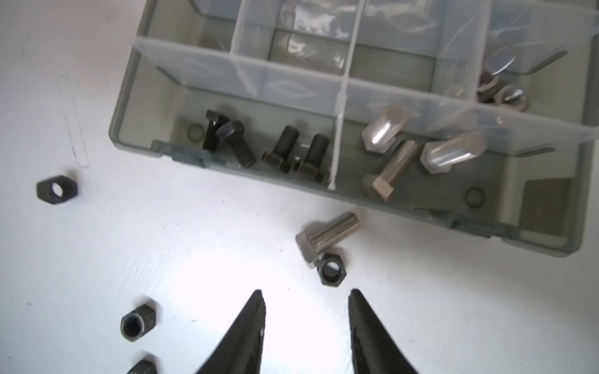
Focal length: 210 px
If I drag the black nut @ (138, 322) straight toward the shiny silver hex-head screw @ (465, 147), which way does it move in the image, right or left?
Right.
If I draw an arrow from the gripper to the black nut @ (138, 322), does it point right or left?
Left.
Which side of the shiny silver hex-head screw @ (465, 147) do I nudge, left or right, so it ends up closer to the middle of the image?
Right.
